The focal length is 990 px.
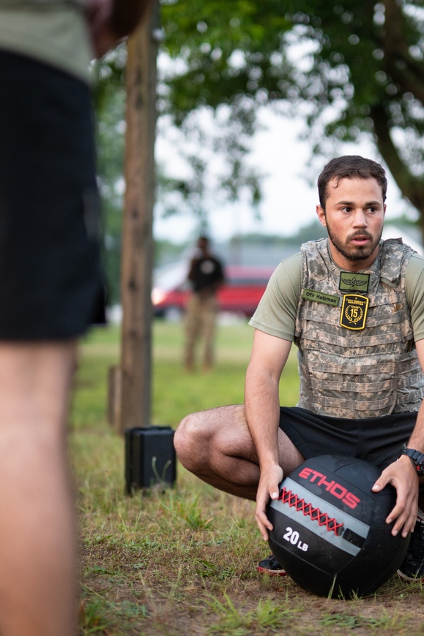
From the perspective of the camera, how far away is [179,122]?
1674 cm

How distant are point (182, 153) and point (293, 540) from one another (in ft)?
49.9

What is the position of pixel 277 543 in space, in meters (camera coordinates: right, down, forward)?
(0.23, 0.78, 3.42)

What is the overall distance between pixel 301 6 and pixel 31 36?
37.4 ft

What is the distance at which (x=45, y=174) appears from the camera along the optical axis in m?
1.79

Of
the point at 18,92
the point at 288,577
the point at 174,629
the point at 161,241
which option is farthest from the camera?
the point at 161,241

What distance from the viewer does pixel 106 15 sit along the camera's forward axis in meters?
2.09

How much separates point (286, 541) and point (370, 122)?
13018mm

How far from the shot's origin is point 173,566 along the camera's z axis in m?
3.91

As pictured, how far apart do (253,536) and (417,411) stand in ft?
3.18

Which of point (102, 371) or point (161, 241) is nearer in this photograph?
point (102, 371)

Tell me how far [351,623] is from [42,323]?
6.19 feet

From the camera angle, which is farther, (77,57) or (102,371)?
(102,371)

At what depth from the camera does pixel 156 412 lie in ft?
32.3

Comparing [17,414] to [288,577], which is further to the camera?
[288,577]

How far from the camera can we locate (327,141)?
56.7 feet

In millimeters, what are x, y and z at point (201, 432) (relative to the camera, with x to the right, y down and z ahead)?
(-43, 454, 3939)

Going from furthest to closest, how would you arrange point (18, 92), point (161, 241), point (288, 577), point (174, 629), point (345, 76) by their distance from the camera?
point (161, 241)
point (345, 76)
point (288, 577)
point (174, 629)
point (18, 92)

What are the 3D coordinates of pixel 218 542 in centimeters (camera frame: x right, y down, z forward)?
(3, 96, 424)

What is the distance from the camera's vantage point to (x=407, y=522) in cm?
332

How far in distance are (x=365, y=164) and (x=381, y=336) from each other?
0.67 meters

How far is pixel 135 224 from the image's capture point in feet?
24.0

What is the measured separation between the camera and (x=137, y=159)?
731 cm
